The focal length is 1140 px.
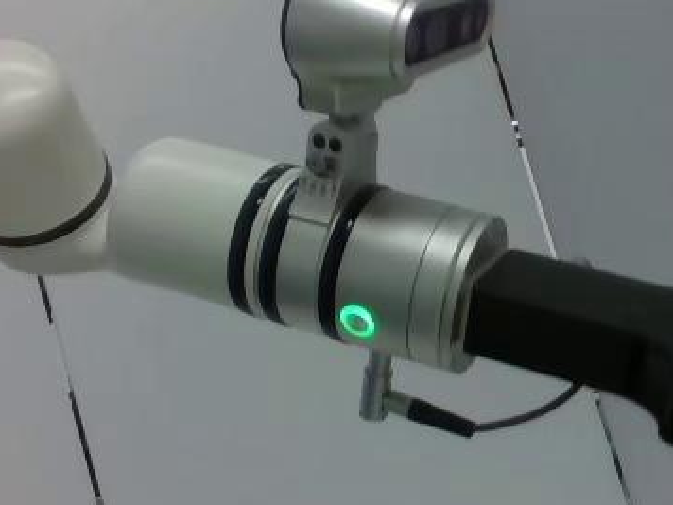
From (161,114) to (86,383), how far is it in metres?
0.21

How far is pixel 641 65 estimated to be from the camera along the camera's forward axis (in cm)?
80.2

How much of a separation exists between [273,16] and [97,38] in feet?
0.45

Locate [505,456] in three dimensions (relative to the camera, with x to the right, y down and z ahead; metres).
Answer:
(0.136, 0.165, 0.911)

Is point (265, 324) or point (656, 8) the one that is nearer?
point (656, 8)

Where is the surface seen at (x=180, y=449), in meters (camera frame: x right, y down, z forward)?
(-0.114, 0.145, 0.853)

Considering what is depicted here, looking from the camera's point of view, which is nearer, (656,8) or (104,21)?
(656,8)

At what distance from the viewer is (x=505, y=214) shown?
3.119ft

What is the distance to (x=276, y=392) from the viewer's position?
87.7 cm

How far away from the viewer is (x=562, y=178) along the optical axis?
36.31 inches

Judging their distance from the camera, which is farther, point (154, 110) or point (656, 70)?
point (154, 110)

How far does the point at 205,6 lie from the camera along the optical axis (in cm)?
92.1

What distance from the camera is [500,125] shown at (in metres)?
0.96

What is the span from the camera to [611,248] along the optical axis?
2.884 feet

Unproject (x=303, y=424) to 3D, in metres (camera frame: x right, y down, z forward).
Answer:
(-0.025, 0.132, 0.877)

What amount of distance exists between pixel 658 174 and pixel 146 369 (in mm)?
400

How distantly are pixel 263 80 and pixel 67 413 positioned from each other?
0.30m

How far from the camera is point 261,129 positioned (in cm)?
91.3

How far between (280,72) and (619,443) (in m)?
0.41

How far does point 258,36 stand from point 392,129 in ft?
0.42

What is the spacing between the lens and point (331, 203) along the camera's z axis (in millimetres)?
388
